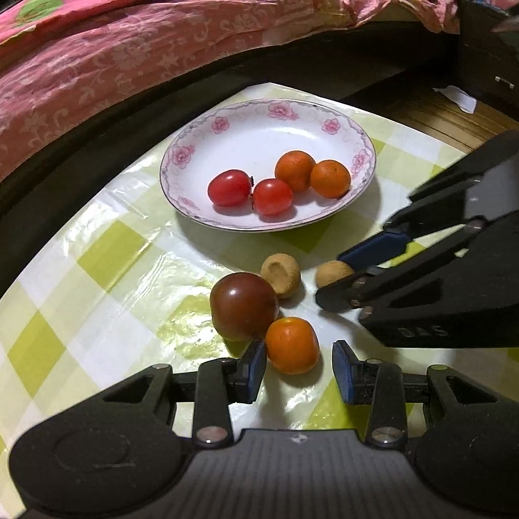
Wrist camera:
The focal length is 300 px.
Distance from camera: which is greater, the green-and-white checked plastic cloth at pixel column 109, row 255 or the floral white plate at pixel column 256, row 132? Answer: the floral white plate
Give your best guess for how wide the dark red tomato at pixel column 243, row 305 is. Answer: 3.9 cm
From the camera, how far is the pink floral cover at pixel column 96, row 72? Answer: 18.6 cm
